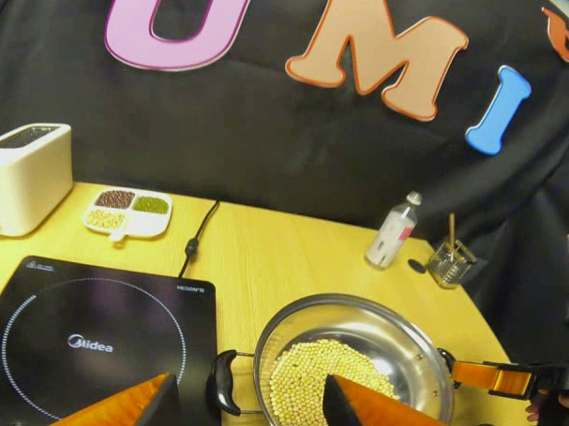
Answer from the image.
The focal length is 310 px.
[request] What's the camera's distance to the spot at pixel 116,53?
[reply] 16.5 inches
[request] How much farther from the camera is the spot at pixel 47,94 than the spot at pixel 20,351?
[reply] 9.8 inches
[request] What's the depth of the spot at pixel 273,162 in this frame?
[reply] 24.3 inches
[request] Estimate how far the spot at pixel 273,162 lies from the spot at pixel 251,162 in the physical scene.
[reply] 1.8 inches
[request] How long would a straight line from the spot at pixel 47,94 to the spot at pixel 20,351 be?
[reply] 21.6 inches
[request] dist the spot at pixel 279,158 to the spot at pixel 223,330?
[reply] 15.8 inches
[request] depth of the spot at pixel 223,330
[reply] 14.0 inches
